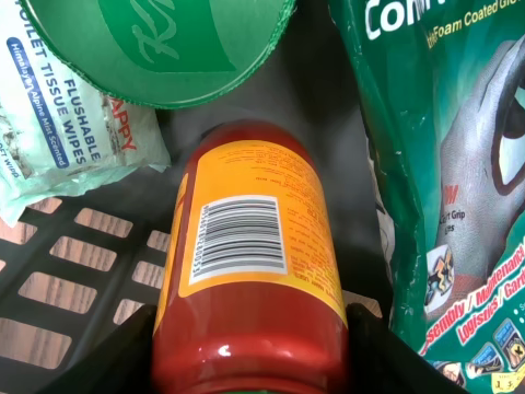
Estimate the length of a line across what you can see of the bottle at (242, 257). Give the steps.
Actual size ~ 4.4 cm
Endpoints: (168, 258), (334, 256)
Size in pixels = sqrt((334 - 168)**2 + (258 - 256)**2) = 166 px
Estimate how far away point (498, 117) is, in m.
0.140
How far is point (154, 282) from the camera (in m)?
0.156
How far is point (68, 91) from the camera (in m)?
0.135
